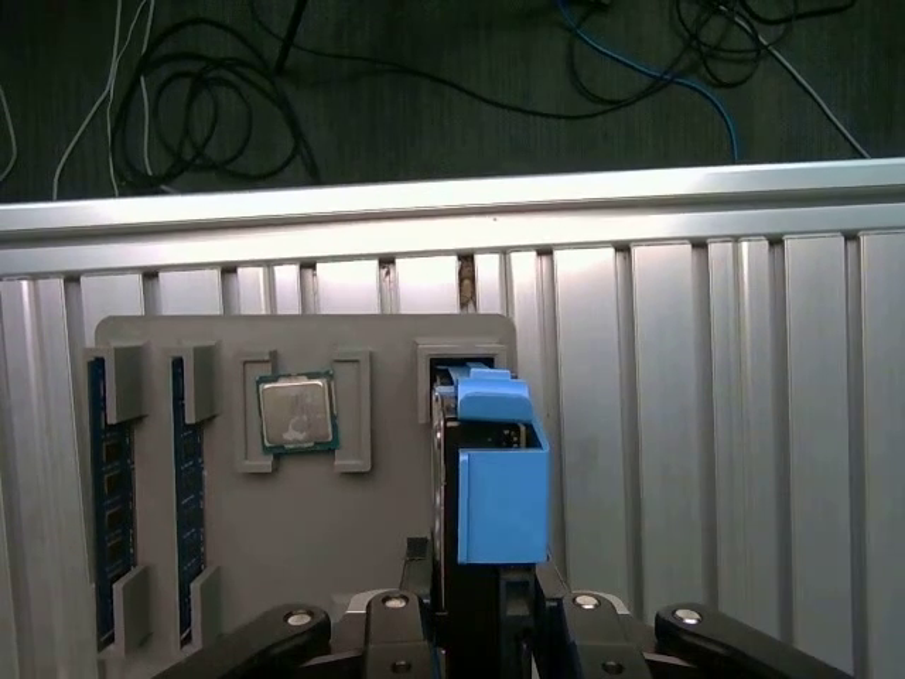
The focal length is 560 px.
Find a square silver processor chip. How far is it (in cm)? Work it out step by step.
Position in the image: (297, 403)
Edge pixels: (293, 377), (299, 447)
Apparent span = sqrt((299 - 293)^2 + (447 - 377)^2) = 70 px
Actual span: about 3.4 cm
Distance from the camera = focal length * actual span / apparent span = 560 * 3.4 / 70 = 27.2 cm
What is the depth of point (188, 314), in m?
0.278
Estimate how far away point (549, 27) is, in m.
1.105
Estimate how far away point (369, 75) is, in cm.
110.3
